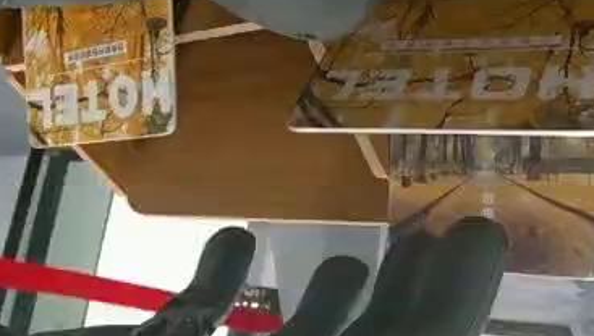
Give me the range from the camera to the surface at [418, 210]. A rough figure will do.
16 centimeters

Report the depth value at the surface at [441, 204]. A rough figure will do.
16 centimeters

Is the gap between the camera and the surface at [343, 202] smaller than 8 centimeters? (Y/N)
N

Say which is nearer to the lens: the surface at [521, 26] or the surface at [505, 170].
The surface at [521, 26]

Tell me: the surface at [339, 151] or the surface at [128, 172], which is nearer the camera?
The surface at [339, 151]

Distance from the surface at [505, 170] to the surface at [128, 172]? A rough figure will do.
12 centimeters

What's the 3D distance the surface at [521, 26] to the surface at [339, 151]? A rough figure will do.
8 centimeters

What is the direct line distance between the surface at [343, 202] and the surface at [418, 210]? A rough figure will do.
3 centimeters

